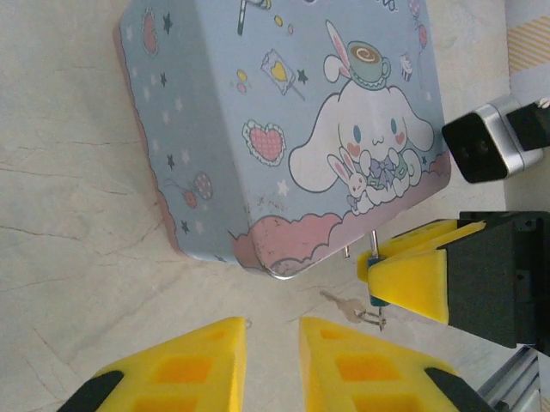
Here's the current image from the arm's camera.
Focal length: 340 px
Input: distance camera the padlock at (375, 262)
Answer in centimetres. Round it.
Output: 18 cm
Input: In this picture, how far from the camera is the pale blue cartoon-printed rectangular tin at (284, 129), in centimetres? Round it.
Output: 13 cm
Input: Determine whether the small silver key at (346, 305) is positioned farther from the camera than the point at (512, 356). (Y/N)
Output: N
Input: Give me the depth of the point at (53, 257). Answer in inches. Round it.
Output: 5 in
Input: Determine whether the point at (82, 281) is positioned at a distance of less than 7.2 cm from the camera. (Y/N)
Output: N
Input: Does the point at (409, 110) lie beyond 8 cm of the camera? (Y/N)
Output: Y
